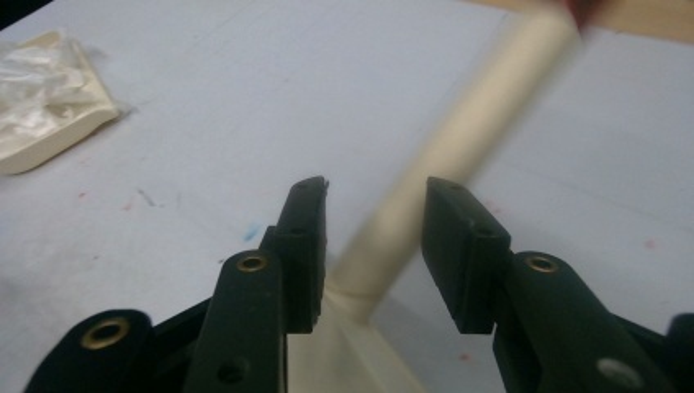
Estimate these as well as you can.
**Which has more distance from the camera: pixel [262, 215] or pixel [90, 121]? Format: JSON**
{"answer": "pixel [90, 121]"}

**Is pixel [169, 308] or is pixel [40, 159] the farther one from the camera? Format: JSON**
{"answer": "pixel [40, 159]"}

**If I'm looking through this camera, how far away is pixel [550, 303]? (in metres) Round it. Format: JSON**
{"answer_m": 0.06}

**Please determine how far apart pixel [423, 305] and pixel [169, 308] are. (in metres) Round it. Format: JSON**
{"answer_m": 0.13}

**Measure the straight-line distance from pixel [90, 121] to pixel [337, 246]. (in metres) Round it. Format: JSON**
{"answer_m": 0.24}

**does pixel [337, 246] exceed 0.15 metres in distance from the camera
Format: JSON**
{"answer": true}

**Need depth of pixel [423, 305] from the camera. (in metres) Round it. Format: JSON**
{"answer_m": 0.17}

